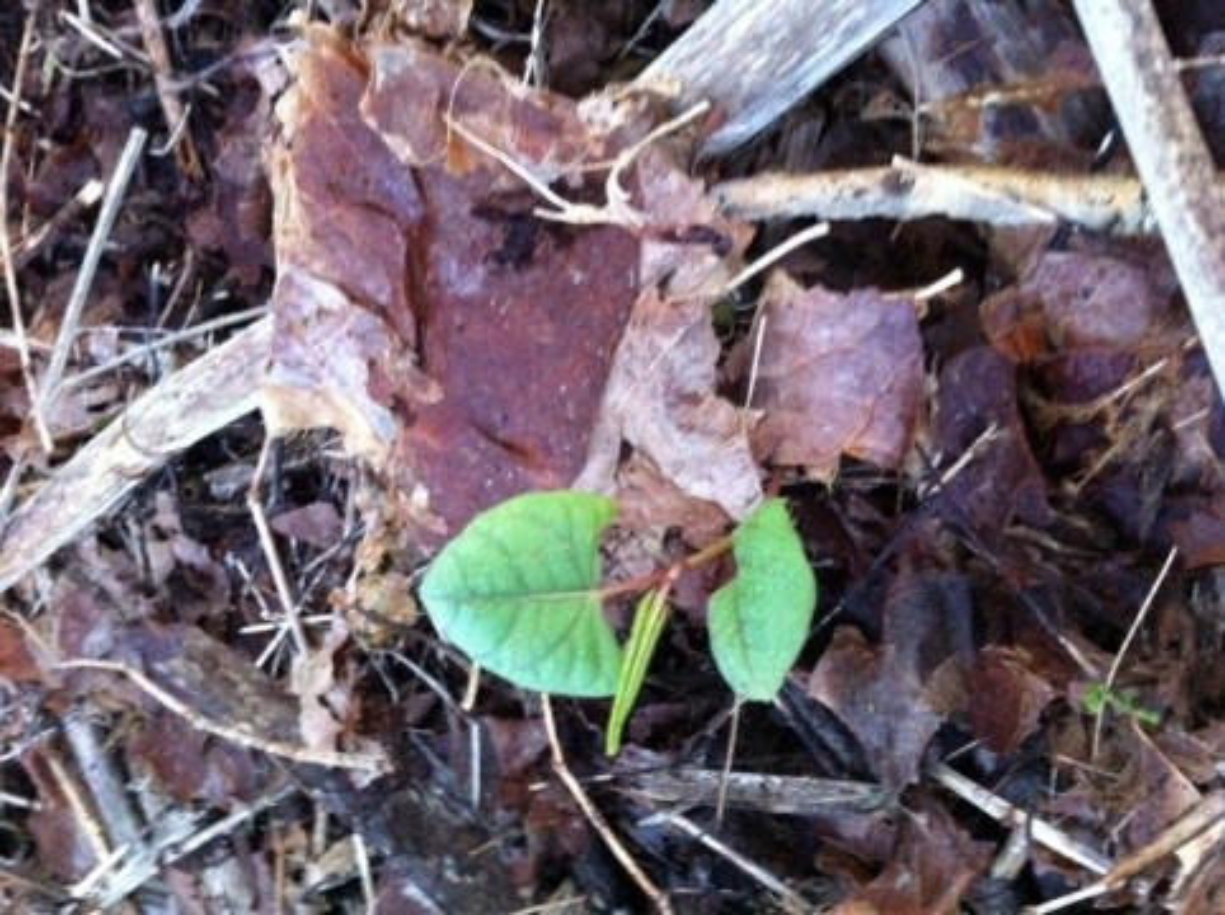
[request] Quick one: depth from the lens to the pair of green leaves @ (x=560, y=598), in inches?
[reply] 13.9 inches.
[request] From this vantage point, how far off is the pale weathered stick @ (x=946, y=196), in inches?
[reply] 13.7 inches.
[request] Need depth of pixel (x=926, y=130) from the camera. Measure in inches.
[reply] 14.2 inches.
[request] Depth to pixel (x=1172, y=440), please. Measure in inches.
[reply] 14.0 inches.
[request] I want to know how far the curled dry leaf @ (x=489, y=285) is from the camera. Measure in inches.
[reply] 14.1 inches.
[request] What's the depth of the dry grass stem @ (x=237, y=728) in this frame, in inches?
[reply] 15.9 inches.
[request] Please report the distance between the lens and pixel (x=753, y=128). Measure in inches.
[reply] 14.2 inches.
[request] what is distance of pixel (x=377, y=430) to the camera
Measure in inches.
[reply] 14.6 inches.
